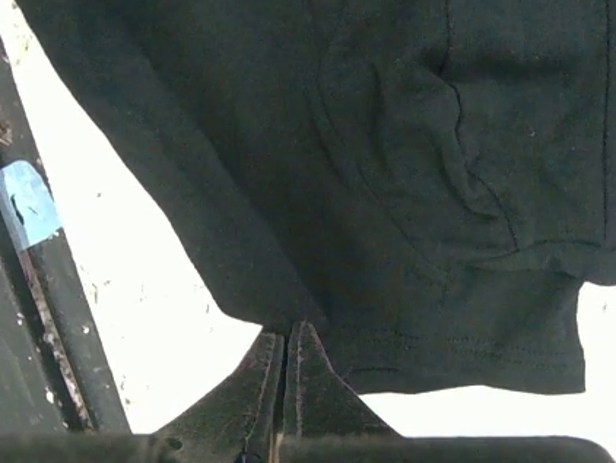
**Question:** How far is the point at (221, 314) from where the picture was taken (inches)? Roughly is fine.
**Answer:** 9 in.

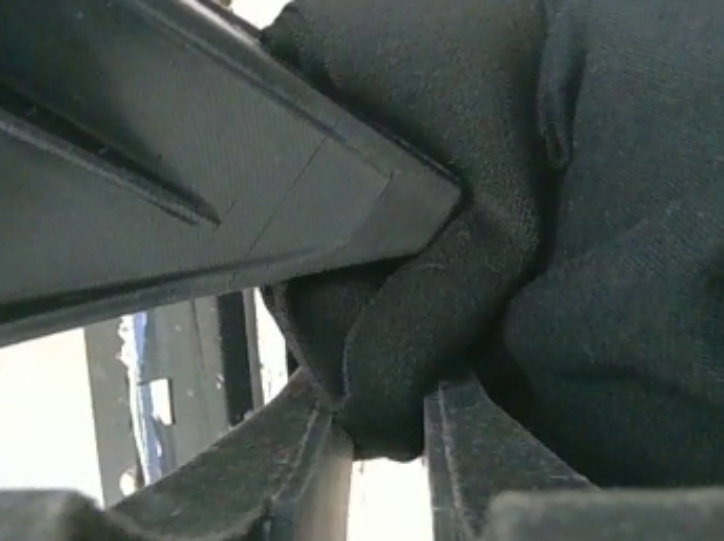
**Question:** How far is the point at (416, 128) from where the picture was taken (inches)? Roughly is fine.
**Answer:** 5 in.

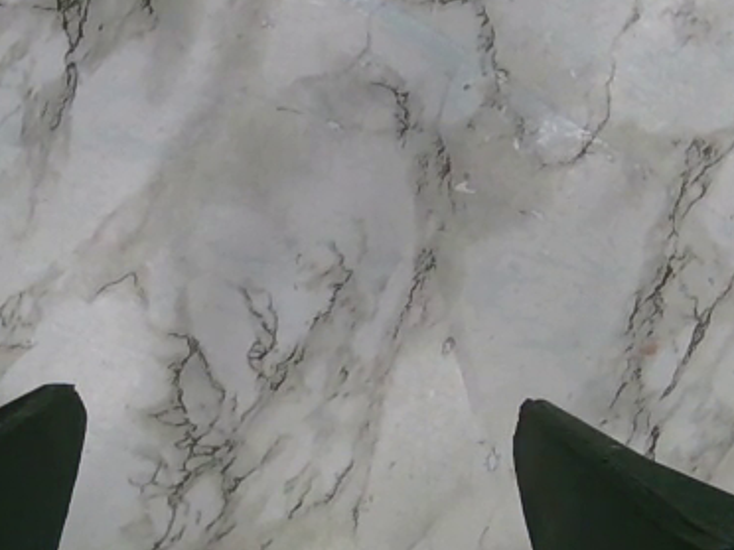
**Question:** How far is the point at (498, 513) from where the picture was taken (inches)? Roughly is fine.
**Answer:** 11 in.

